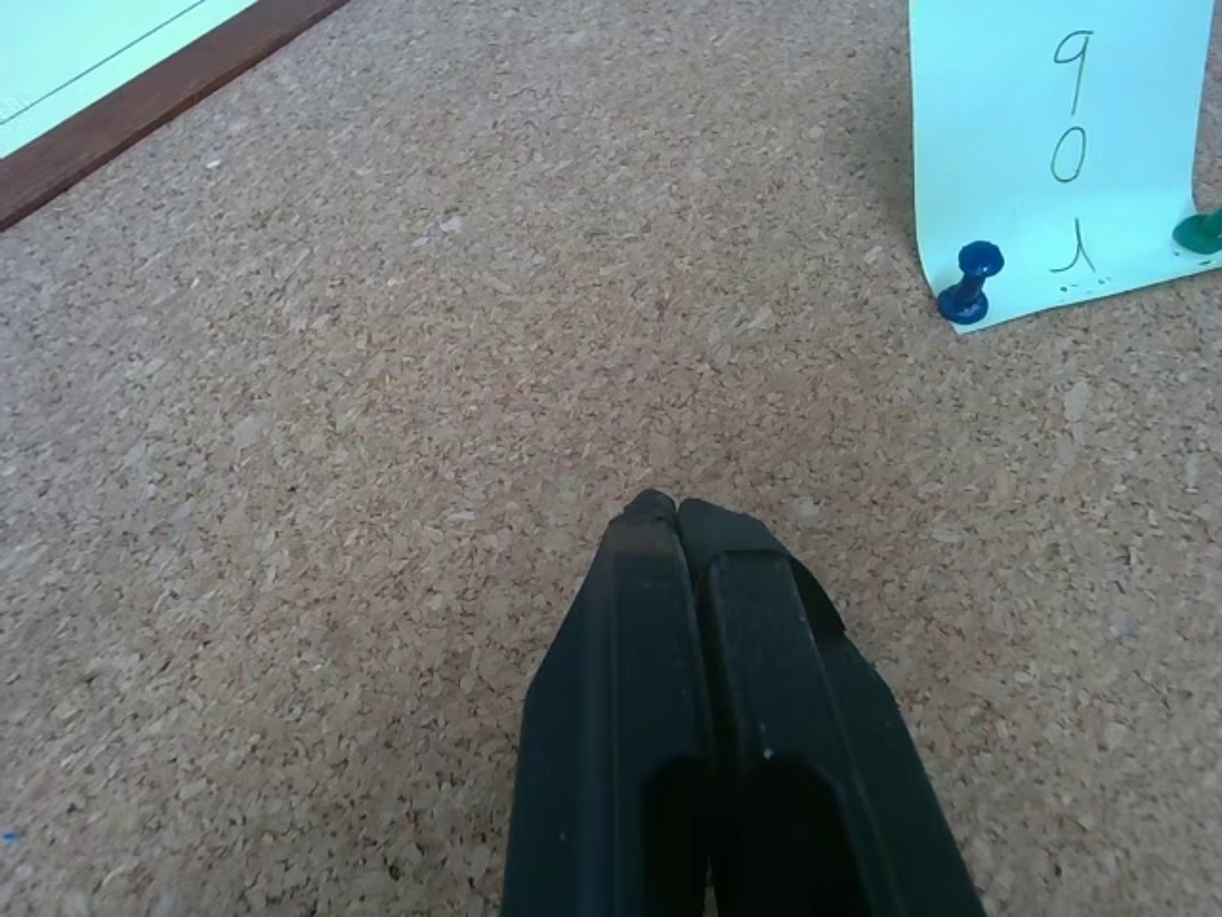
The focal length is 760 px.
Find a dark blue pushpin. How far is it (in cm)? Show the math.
Location: (961, 304)
Endpoints: (956, 321), (984, 242)
Apparent size = sqrt((984 - 956)^2 + (321 - 242)^2) = 84 px
True size ≈ 1.3 cm
Depth = focal length * true size / apparent size = 760 * 1.3 / 84 = 11.8 cm
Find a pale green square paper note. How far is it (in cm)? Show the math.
Location: (1054, 106)
Endpoints: (916, 166), (1193, 155)
Apparent size = sqrt((1193 - 916)^2 + (166 - 155)^2) = 277 px
True size ≈ 4.8 cm
Depth = focal length * true size / apparent size = 760 * 4.8 / 277 = 13.2 cm
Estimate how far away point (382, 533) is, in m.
0.111
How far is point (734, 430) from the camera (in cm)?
11.6
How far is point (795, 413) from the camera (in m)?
0.117
